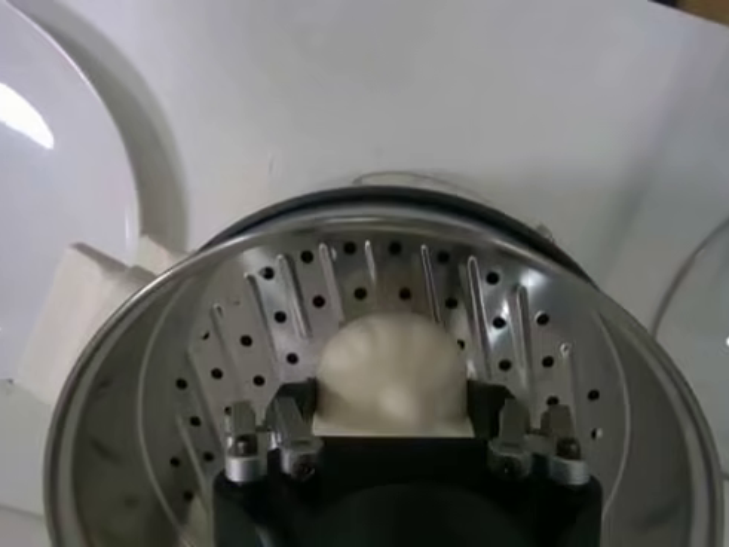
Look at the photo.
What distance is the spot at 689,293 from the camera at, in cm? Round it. 39 centimetres.
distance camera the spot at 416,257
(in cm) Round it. It's 25 centimetres away.
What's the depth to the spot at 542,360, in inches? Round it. 10 inches or so.
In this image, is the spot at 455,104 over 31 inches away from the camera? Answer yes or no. no
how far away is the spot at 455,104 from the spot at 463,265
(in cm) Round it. Just about 17 centimetres.
